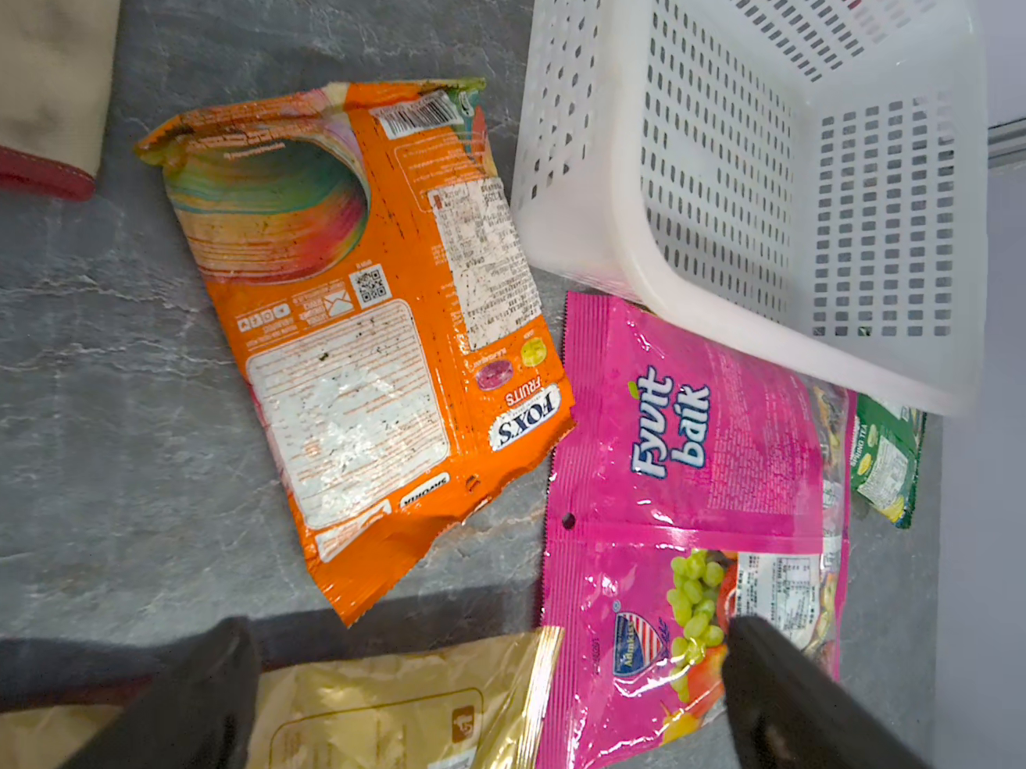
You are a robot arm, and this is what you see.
- the orange bag at x=334, y=191 width (real) (inches): 4.6
